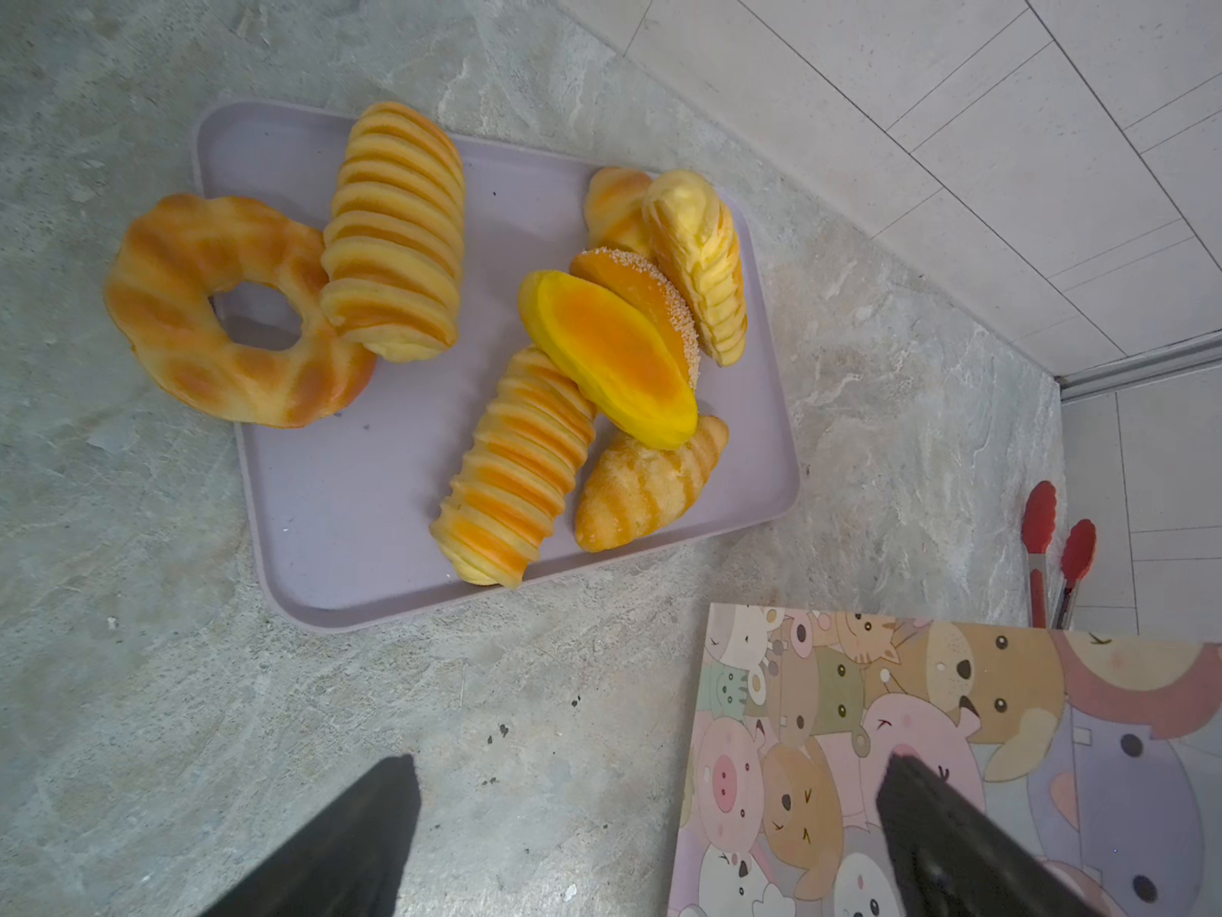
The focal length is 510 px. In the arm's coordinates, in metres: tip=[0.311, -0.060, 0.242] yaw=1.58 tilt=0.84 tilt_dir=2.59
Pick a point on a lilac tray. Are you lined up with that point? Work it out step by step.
Lilac tray: at (340, 509)
Where the gripper would land, going straight down: (431, 665)
Error right in the image ≈ -0.052 m
Error up in the image ≈ 0.077 m
Image right, in the arm's axes = (cos(yaw), sin(yaw)) = (cos(1.58), sin(1.58)) = (-0.009, 1.000)
Image up, in the arm's axes = (-sin(yaw), cos(yaw)) = (-1.000, -0.009)
Move = error right × image right + error up × image up = -0.052 × (-0.009, 1.000) + 0.077 × (-1.000, -0.009) = (-0.077, -0.053) m
New position = tip + move = (0.311, -0.060) + (-0.077, -0.053) = (0.234, -0.113) m
Distance to move = √((-0.077)² + (-0.053)²) = 0.093 m
Lined up (within 0.02 m)? 0.093 ≥ 0.02, so no
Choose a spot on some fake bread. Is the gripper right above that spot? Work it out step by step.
Fake bread: at (609, 358)
Where the gripper would land, going straight down: (431, 665)
Error right in the image ≈ 0.066 m
Error up in the image ≈ 0.155 m
Image right, in the arm's axes = (cos(yaw), sin(yaw)) = (cos(1.58), sin(1.58)) = (-0.009, 1.000)
Image up, in the arm's axes = (-sin(yaw), cos(yaw)) = (-1.000, -0.009)
Move = error right × image right + error up × image up = 0.066 × (-0.009, 1.000) + 0.155 × (-1.000, -0.009) = (-0.156, 0.065) m
New position = tip + move = (0.311, -0.060) + (-0.156, 0.065) = (0.155, 0.005) m
Distance to move = √((-0.156)² + 0.065²) = 0.169 m
Lined up (within 0.02 m)? 0.169 ≥ 0.02, so no
